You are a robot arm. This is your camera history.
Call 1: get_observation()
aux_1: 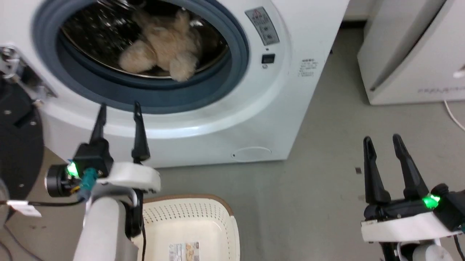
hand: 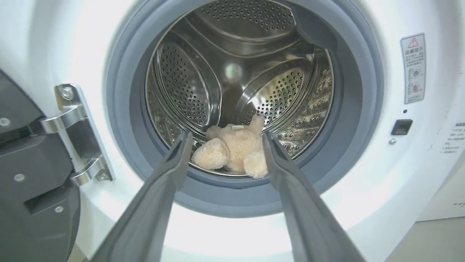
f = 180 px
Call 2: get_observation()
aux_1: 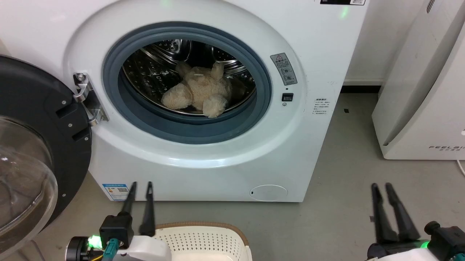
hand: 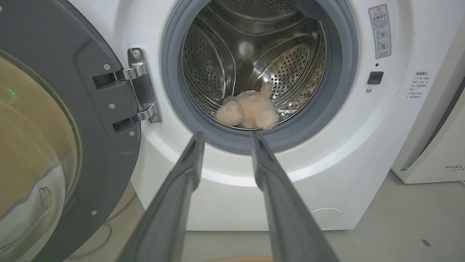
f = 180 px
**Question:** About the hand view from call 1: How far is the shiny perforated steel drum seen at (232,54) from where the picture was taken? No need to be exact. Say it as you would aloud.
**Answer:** Five hundred forty-three millimetres.

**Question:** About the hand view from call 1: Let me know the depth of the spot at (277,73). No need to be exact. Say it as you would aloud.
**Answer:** Five hundred eighty-one millimetres.

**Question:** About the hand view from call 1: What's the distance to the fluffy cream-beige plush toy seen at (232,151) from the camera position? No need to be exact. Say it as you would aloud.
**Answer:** Four hundred five millimetres.

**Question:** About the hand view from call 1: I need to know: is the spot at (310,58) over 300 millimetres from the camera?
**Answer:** Yes.

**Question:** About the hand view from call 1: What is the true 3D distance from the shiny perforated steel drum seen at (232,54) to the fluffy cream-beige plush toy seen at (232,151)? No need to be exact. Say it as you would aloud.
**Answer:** Three hundred nine millimetres.

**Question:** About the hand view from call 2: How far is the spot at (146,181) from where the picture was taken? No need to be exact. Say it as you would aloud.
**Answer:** Four hundred thirty-eight millimetres.

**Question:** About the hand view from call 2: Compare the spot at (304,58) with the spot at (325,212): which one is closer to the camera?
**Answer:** The spot at (325,212).

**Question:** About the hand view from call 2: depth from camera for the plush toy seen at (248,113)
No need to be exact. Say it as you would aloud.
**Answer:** Four hundred ninety-six millimetres.

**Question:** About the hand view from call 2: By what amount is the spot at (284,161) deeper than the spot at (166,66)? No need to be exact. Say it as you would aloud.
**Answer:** One hundred two millimetres.

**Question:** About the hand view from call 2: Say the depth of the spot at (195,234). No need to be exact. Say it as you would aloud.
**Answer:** Five hundred sixty-seven millimetres.

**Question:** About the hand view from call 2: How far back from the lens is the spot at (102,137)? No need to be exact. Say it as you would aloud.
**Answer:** Two hundred seventy-eight millimetres.

